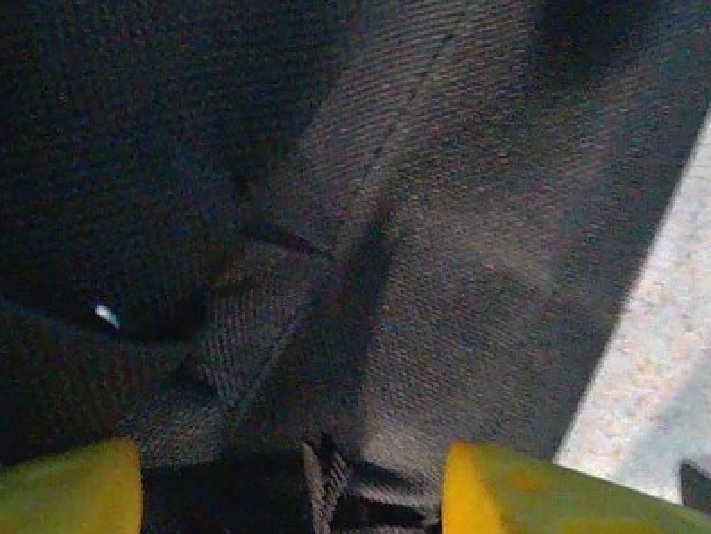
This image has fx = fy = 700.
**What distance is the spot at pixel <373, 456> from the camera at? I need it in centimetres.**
13 centimeters

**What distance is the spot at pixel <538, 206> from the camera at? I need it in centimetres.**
13 centimeters

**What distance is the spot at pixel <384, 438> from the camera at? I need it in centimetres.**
13 centimeters

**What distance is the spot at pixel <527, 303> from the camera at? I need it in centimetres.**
13 centimeters

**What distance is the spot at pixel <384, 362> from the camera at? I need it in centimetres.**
13 centimeters

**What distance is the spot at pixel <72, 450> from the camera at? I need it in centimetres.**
8 centimeters

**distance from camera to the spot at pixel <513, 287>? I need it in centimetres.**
13 centimeters

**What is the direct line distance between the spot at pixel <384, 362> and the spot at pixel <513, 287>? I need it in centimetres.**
3 centimeters

